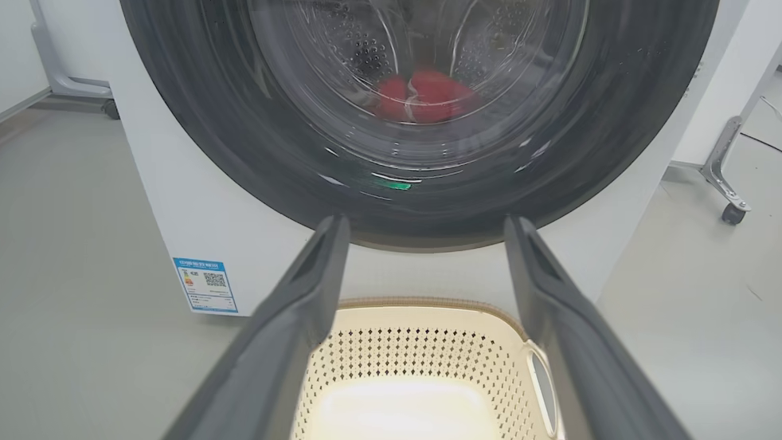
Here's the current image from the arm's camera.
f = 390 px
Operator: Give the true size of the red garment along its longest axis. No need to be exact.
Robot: 112 mm
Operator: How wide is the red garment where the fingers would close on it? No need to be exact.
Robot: 59 mm
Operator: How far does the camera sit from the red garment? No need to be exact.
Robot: 447 mm
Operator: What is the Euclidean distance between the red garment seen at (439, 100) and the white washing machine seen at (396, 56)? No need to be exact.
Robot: 67 mm
